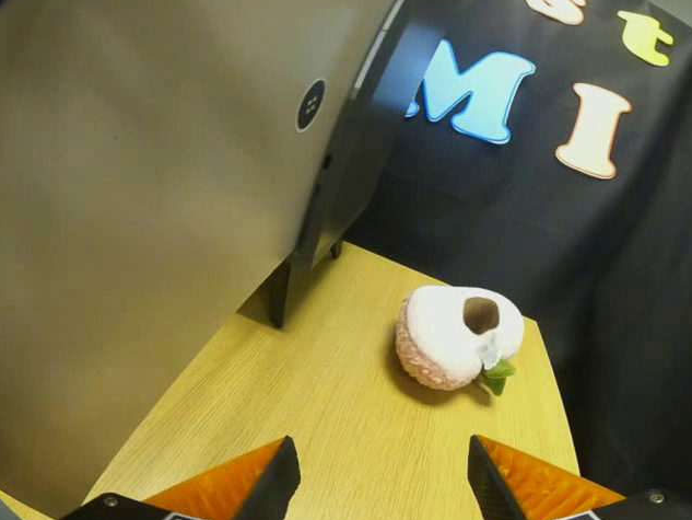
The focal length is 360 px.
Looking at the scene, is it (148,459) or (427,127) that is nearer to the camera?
(148,459)

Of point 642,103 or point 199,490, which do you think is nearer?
point 199,490

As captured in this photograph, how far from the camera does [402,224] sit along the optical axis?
806mm

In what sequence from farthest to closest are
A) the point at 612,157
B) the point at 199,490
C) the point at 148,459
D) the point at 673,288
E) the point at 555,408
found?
the point at 612,157 > the point at 673,288 > the point at 555,408 > the point at 148,459 > the point at 199,490

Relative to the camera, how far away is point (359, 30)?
213mm

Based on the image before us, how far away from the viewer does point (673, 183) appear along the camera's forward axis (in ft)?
1.802

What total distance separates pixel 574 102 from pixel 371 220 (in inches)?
24.60

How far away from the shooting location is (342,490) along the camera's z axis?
9.31 inches

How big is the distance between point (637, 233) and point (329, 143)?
792mm

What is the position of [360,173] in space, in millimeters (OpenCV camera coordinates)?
(16, -122, 423)

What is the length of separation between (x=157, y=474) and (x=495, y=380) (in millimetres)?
387

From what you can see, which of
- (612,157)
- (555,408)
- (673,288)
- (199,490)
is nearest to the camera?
(199,490)

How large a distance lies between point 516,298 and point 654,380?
1.351ft

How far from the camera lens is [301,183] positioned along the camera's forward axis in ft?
0.941

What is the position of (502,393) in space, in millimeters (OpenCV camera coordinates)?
(215, 209, 416)

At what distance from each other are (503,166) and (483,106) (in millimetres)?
172

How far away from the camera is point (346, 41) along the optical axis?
207 millimetres

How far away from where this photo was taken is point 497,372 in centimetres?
37.1

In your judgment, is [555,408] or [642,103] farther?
[642,103]

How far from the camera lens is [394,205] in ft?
2.630

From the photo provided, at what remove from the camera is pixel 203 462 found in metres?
0.225

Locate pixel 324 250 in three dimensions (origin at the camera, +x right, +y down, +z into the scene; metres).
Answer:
(-0.026, -0.013, 0.404)

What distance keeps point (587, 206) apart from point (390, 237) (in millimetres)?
492
